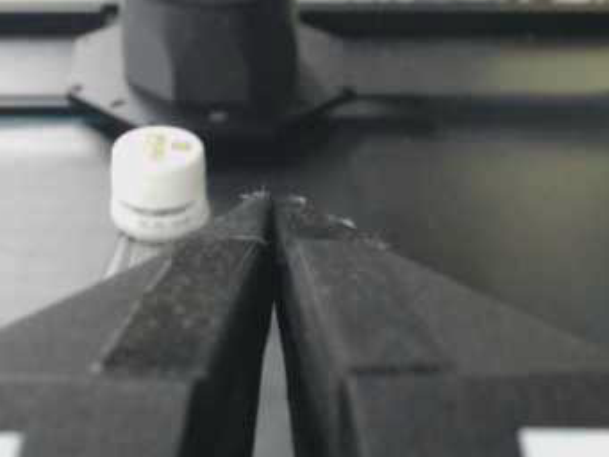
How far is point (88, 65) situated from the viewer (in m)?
0.769

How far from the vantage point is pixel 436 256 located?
611 mm

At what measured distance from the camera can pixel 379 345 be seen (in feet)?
0.317

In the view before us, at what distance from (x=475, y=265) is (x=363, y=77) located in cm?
23.6

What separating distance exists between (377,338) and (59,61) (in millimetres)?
776

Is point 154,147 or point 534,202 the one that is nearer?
point 154,147

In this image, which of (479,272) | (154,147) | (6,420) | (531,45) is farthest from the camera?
(531,45)

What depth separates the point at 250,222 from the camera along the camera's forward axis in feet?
0.456

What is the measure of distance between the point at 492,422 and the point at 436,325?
1.9 centimetres

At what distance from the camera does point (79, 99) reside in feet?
2.399

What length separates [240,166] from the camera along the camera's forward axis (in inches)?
27.44

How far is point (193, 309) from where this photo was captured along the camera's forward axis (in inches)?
4.15

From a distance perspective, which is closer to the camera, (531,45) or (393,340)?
(393,340)

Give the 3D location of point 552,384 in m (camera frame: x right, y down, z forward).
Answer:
(0.018, 0.011, 0.086)

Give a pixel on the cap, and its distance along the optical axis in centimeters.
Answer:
(159, 181), 36.0 centimeters

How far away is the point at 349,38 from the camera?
0.860 metres

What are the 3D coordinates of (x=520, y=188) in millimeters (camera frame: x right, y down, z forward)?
(124, -23, 668)
